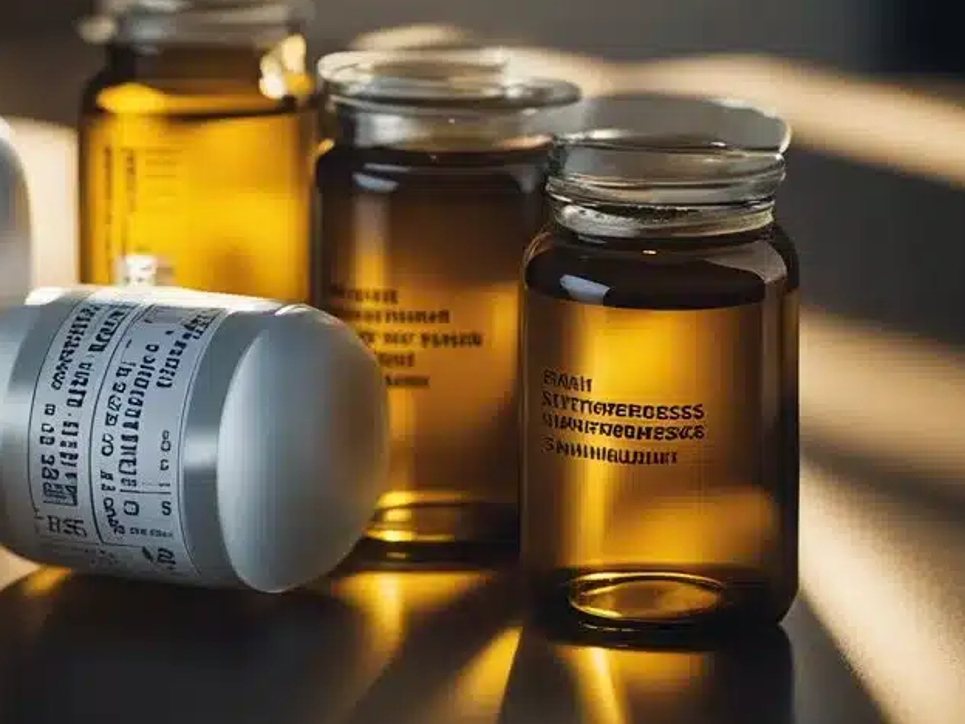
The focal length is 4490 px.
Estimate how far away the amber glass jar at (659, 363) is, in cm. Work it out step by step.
Opposite edges: (656, 92), (656, 633)
Physical span ≈ 7.1 cm
Apparent span = 633 - 92 = 541 px
Distance = focal length · physical span / apparent span = 4490 · 7.1 / 541 = 58.9 cm
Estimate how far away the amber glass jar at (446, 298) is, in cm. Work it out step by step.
Opposite edges: (455, 50), (439, 547)
Physical span ≈ 6.9 cm
Apparent span = √((455 - 439)² + (547 - 50)²) = 497 px
Distance = focal length · physical span / apparent span = 4490 · 6.9 / 497 = 62.3 cm
